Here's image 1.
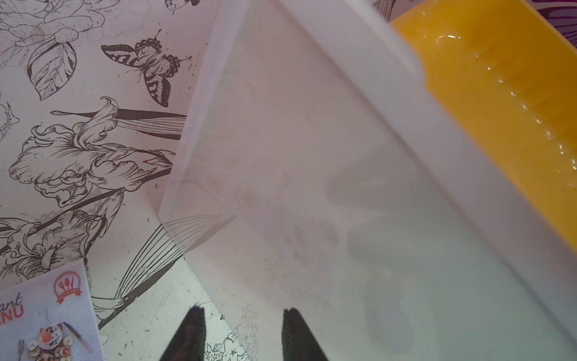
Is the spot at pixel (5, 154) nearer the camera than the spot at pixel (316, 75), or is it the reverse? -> the spot at pixel (316, 75)
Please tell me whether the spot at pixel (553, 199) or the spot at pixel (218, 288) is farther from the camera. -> the spot at pixel (553, 199)
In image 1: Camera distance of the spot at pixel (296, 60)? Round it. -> 3 inches
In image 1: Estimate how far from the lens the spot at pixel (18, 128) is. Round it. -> 8 inches
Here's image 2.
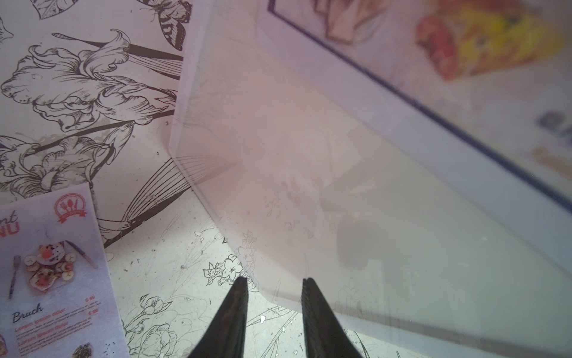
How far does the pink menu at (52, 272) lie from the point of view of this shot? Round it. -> 6 inches
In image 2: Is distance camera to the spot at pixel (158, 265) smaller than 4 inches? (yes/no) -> no
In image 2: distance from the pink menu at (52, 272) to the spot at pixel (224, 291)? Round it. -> 5 inches
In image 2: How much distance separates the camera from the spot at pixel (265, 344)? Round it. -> 8 inches
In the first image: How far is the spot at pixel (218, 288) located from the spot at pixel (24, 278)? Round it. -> 6 inches
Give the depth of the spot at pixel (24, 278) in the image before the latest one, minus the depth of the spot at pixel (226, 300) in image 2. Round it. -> 4 inches
